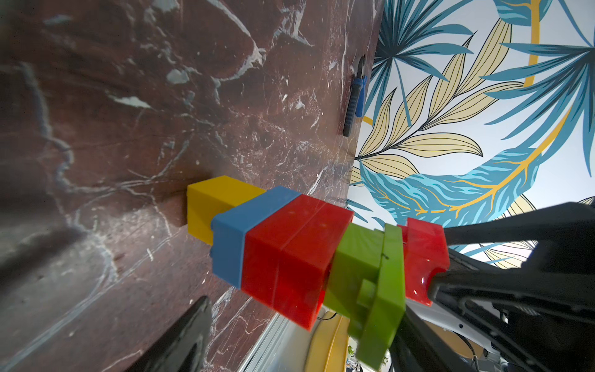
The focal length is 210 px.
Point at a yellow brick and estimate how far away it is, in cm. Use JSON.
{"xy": [215, 195], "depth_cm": 12.5}
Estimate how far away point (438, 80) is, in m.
0.584
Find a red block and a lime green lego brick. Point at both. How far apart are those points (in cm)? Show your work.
Red block: pixel (306, 256), depth ≈ 8.7 cm
Lime green lego brick: pixel (387, 310), depth ≈ 7.2 cm
Gap in the image plane ≈ 3.0 cm
Depth gap = 8.7 - 7.2 = 1.5 cm
Straight-line distance = √(gap in the image plane² + depth gap²) = √(3.0² + 1.5²) = 3.4 cm
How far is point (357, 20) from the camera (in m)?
0.376
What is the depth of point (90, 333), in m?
0.104
